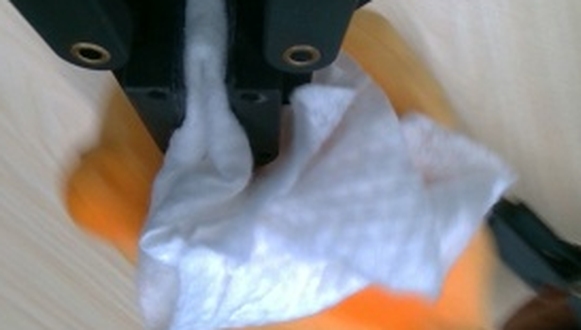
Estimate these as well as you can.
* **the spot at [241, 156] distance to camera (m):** 0.087
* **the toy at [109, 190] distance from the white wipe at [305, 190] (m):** 0.043
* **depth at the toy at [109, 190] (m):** 0.100
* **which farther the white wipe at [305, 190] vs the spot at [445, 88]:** spot at [445, 88]
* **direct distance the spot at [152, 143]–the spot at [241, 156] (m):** 0.032
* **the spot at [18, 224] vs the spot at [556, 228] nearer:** spot at [18, 224]
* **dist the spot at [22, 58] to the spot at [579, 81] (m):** 0.256
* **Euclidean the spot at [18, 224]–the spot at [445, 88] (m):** 0.235
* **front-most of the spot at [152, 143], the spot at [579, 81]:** spot at [152, 143]
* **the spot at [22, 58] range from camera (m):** 0.193
